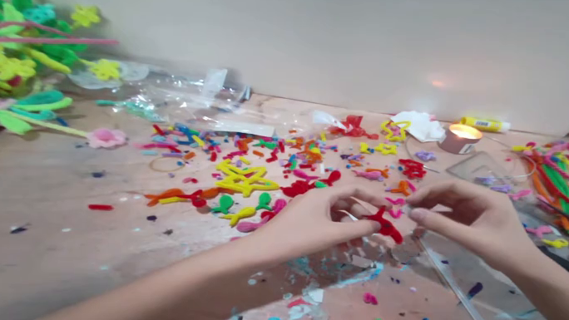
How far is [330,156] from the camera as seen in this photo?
0.430 meters

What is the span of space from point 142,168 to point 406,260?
359mm

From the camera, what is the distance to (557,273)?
0.142 metres

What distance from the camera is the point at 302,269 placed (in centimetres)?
24.2

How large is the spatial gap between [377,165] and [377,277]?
243 mm

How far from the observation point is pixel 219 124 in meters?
0.489

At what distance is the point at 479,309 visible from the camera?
19.3cm

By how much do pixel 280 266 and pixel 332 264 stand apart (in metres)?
0.053

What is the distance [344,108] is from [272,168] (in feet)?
1.080

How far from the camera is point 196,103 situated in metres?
0.525

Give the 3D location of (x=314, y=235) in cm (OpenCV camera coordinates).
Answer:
(2.0, 7.0, 17.8)

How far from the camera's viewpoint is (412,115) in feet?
1.776

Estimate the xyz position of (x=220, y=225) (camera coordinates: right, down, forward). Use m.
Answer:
(-0.070, 0.096, 0.297)

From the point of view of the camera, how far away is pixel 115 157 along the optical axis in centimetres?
40.7

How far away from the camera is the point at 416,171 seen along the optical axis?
1.308 ft

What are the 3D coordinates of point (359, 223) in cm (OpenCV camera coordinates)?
(5.8, 6.4, 19.3)
